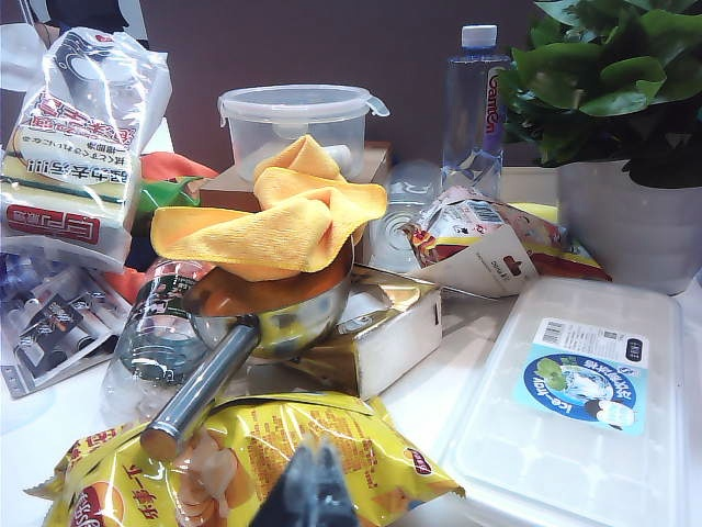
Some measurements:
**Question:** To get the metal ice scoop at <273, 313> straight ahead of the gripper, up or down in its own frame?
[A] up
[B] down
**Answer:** [B] down

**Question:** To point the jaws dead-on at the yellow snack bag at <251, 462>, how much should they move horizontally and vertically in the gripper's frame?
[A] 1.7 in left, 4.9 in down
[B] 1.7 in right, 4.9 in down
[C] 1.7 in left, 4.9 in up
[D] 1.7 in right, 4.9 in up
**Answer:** [A] 1.7 in left, 4.9 in down

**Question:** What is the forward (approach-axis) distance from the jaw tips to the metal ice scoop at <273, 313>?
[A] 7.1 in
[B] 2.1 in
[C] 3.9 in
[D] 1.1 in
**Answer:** [A] 7.1 in

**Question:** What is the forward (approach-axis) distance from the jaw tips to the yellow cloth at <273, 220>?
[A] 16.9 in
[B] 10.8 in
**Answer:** [B] 10.8 in

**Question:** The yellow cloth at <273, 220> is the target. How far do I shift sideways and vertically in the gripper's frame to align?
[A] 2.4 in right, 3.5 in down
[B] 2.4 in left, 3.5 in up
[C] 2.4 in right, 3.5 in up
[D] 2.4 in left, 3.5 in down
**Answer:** [D] 2.4 in left, 3.5 in down

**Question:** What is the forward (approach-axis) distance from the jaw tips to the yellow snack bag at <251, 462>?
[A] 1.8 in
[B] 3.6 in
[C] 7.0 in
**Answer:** [B] 3.6 in

